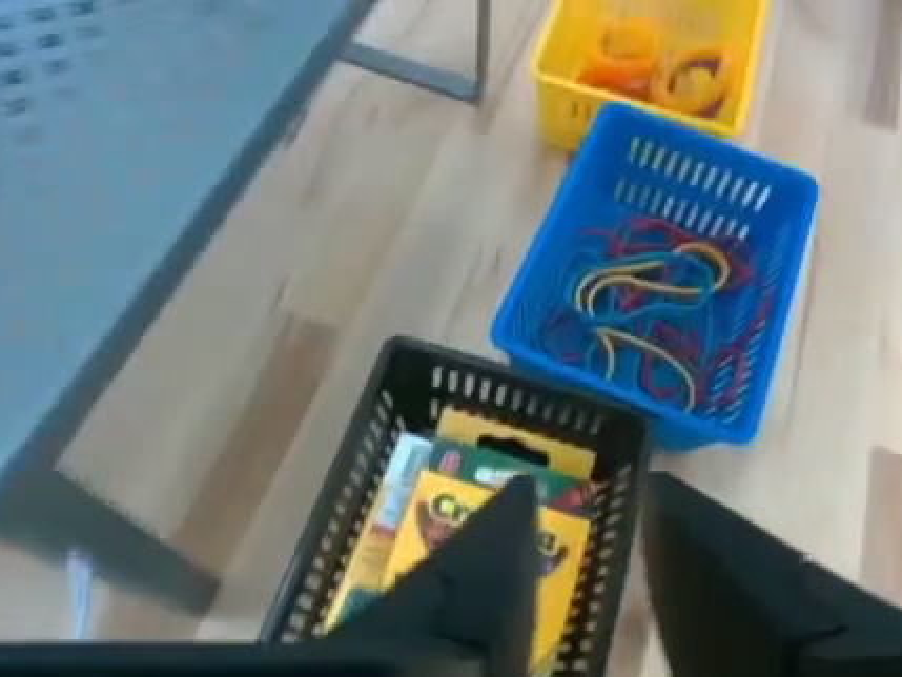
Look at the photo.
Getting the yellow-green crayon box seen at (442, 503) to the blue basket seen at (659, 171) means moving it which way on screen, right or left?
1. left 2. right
2
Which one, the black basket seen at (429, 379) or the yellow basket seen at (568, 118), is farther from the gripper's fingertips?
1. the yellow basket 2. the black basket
1
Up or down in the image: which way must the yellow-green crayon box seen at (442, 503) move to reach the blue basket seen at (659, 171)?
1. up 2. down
1
